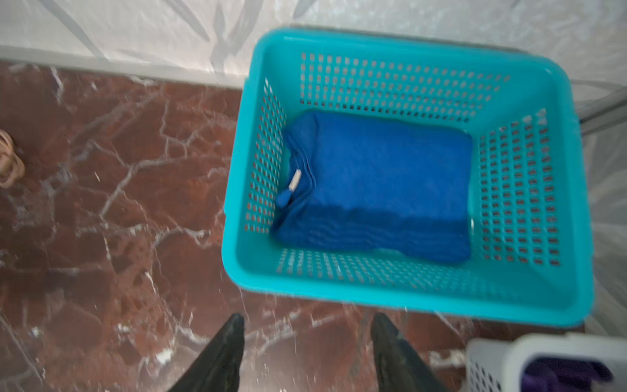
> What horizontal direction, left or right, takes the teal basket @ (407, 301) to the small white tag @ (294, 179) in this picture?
left
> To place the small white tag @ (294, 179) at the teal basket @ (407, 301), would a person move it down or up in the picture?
down
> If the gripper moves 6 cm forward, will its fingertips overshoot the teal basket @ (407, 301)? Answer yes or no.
no
